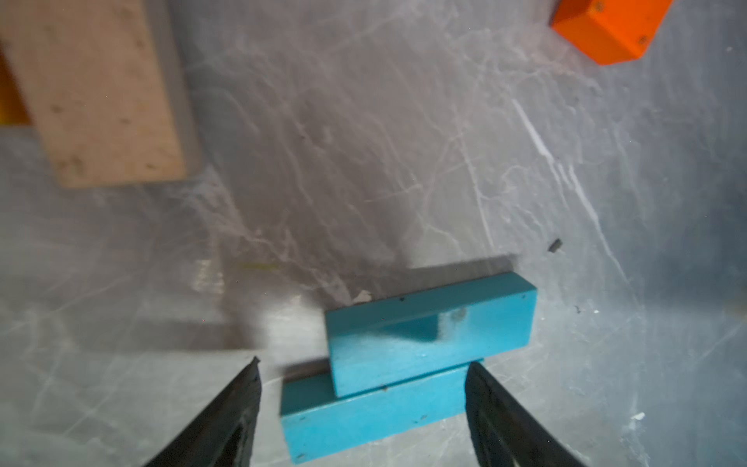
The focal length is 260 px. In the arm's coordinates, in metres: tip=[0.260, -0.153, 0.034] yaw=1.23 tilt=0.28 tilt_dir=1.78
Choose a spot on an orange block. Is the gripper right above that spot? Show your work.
Orange block: at (611, 28)
Where the gripper would land: (361, 364)
Error right in the image ~ 0.080 m
Error up in the image ~ 0.108 m
Image right, in the arm's axes = (cos(yaw), sin(yaw)) = (cos(1.23), sin(1.23)) = (0.334, 0.942)
Image up, in the arm's axes = (-sin(yaw), cos(yaw)) = (-0.942, 0.334)
Move = error right * image right + error up * image up = 0.080 * (0.334, 0.942) + 0.108 * (-0.942, 0.334) = (-0.075, 0.111) m
Goal = tip + move = (0.260, -0.153) + (-0.075, 0.111) = (0.185, -0.042) m
Length of the move = sqrt((-0.075)**2 + 0.111**2) = 0.134 m
Lined up (within 0.02 m)? 0.134 >= 0.02, so no
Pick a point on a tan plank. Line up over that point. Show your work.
Tan plank: at (92, 52)
Where the gripper would land: (361, 364)
Error right in the image ~ -0.060 m
Error up in the image ~ 0.095 m
Image right, in the arm's axes = (cos(yaw), sin(yaw)) = (cos(1.23), sin(1.23)) = (0.334, 0.942)
Image up, in the arm's axes = (-sin(yaw), cos(yaw)) = (-0.942, 0.334)
Move = error right * image right + error up * image up = -0.060 * (0.334, 0.942) + 0.095 * (-0.942, 0.334) = (-0.110, -0.025) m
Goal = tip + move = (0.260, -0.153) + (-0.110, -0.025) = (0.150, -0.178) m
Length of the move = sqrt((-0.110)**2 + (-0.025)**2) = 0.113 m
Lined up already (within 0.02 m)? 0.113 >= 0.02, so no
